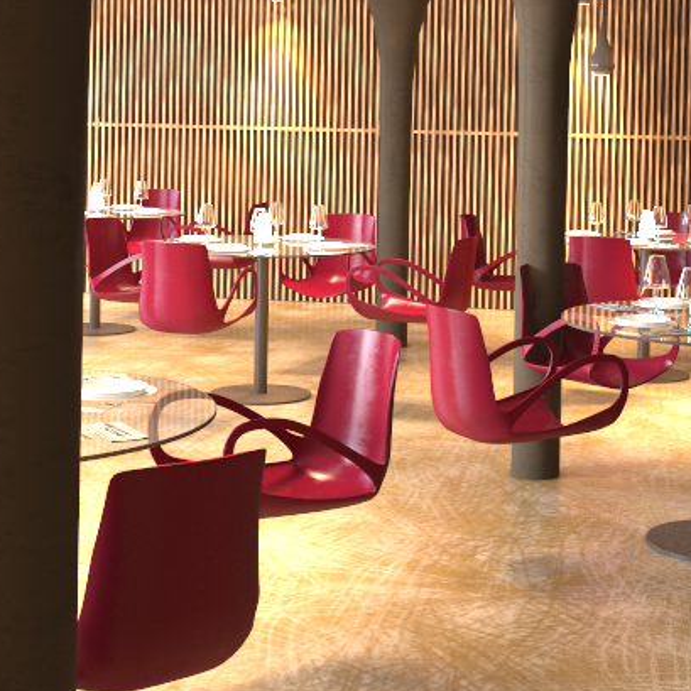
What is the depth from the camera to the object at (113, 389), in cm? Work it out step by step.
Edges: (81, 394), (154, 389)
Real size across the view ≈ 25.8 cm
Size in pixels = √((154 − 81)² + (394 − 389)²) = 73 px
Focal length ≈ 1500 px
Depth = focal length × real size ÷ size in pixels = 1500 × 25.8 ÷ 73 = 530.1 cm
